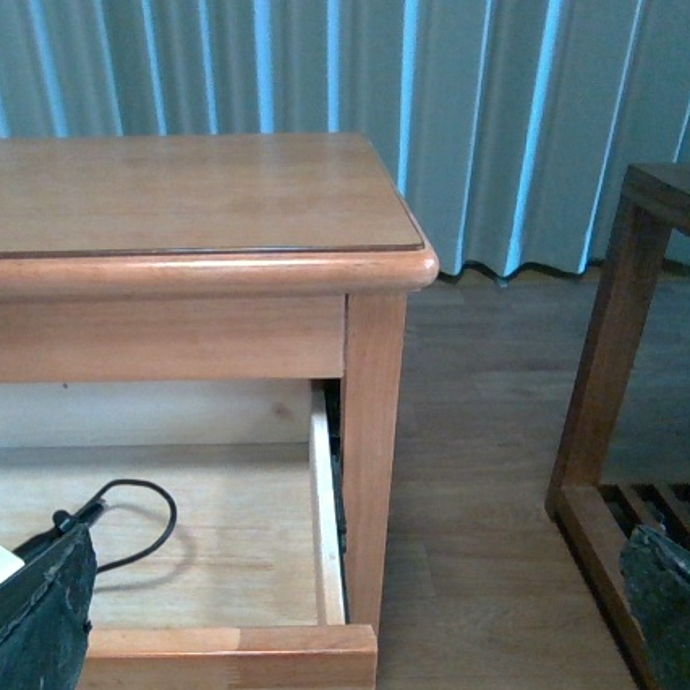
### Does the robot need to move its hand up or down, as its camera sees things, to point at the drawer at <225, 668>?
Down

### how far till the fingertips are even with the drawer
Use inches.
About 3.7 inches

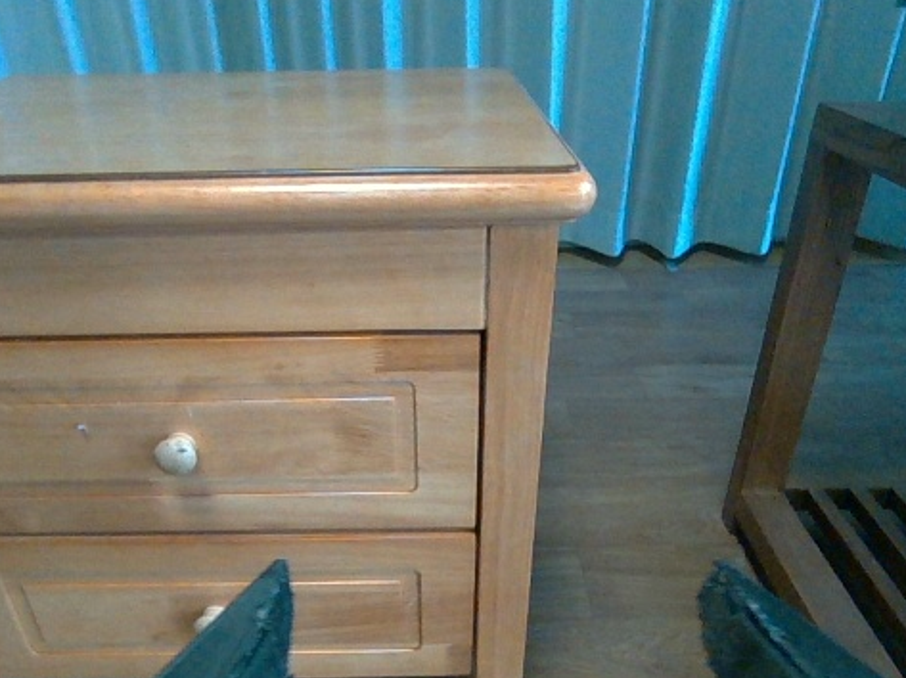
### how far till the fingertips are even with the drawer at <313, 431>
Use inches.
About 12.9 inches

